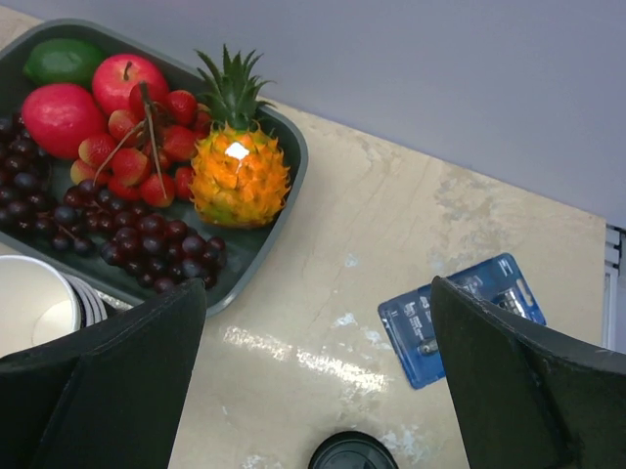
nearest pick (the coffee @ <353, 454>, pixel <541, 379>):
pixel <541, 379>
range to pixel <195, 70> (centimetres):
44
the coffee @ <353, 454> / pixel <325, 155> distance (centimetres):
35
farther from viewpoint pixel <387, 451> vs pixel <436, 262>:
pixel <436, 262>
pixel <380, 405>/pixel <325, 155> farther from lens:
pixel <325, 155>
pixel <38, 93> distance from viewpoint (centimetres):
39
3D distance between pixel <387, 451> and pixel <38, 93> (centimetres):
51
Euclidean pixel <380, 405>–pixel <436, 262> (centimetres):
18
